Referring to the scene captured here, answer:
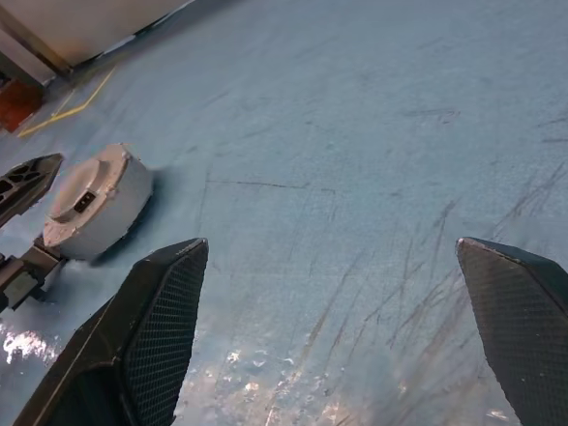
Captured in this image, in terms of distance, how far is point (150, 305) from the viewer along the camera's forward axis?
2.71 inches

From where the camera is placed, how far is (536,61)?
17.0cm

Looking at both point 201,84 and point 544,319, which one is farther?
point 201,84

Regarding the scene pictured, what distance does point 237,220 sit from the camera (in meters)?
0.225

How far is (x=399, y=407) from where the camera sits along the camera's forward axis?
4.87 inches

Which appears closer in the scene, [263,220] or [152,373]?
[152,373]

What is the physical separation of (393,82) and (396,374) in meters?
0.161

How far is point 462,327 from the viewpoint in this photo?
12.6 cm

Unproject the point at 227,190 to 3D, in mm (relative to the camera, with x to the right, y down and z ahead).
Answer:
(-36, -15, 249)

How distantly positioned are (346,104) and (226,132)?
0.106m

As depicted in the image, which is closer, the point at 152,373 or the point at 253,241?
the point at 152,373

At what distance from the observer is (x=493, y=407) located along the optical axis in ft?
0.361

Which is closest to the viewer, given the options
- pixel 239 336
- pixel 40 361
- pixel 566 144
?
pixel 566 144

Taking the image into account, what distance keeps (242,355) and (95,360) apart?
118 millimetres

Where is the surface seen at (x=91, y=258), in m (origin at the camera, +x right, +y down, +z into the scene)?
(-0.144, 0.034, 0.283)

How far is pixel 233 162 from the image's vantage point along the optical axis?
0.265 m

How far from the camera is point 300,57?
0.986 ft

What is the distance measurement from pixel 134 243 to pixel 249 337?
144 millimetres

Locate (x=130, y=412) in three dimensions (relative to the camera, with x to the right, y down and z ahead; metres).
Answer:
(-0.026, 0.034, 0.064)

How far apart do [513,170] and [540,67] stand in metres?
0.060

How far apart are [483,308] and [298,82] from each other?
22.8 centimetres

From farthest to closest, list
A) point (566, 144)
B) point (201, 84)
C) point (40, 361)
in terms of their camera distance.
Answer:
point (201, 84) → point (40, 361) → point (566, 144)

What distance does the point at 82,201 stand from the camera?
0.265 m
